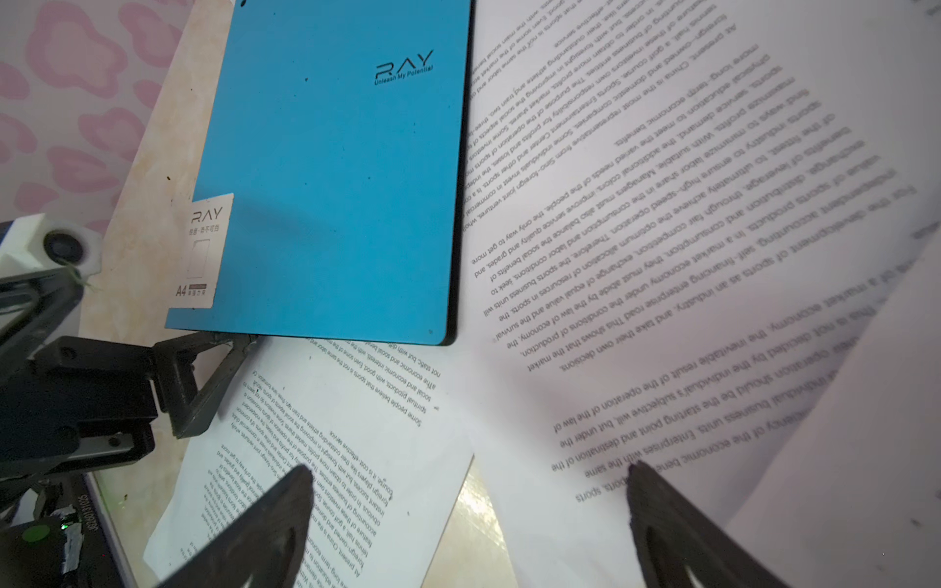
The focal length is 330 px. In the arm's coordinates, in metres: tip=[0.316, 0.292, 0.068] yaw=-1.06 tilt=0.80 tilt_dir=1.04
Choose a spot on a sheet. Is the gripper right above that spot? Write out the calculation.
Sheet: at (338, 407)
Where the gripper would land: (525, 442)
Gap right in the picture ≈ -0.112 m
Gap up in the picture ≈ 0.009 m
Picture right, in the arm's axes = (cos(yaw), sin(yaw)) = (cos(-1.06), sin(-1.06)) = (0.489, -0.872)
Picture up, in the arm's axes = (-sin(yaw), cos(yaw)) = (0.872, 0.489)
Move = gap right × picture right + gap up × picture up = -0.112 × (0.489, -0.872) + 0.009 × (0.872, 0.489) = (-0.047, 0.102) m
New position = tip + move = (0.316, 0.292) + (-0.047, 0.102) = (0.269, 0.394) m
Length of the move = √((-0.047)² + 0.102²) = 0.112 m
Lined up (within 0.02 m)? 0.112 ≥ 0.02, so no
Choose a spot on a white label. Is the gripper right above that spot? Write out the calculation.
White label: at (207, 227)
Where the gripper would land: (525, 442)
Gap right in the picture ≈ -0.240 m
Gap up in the picture ≈ 0.131 m
Picture right, in the arm's axes = (cos(yaw), sin(yaw)) = (cos(-1.06), sin(-1.06)) = (0.489, -0.872)
Picture up, in the arm's axes = (-sin(yaw), cos(yaw)) = (0.872, 0.489)
Move = gap right × picture right + gap up × picture up = -0.240 × (0.489, -0.872) + 0.131 × (0.872, 0.489) = (-0.003, 0.273) m
New position = tip + move = (0.316, 0.292) + (-0.003, 0.273) = (0.313, 0.565) m
Length of the move = √((-0.003)² + 0.273²) = 0.273 m
Lined up (within 0.02 m)? 0.273 ≥ 0.02, so no
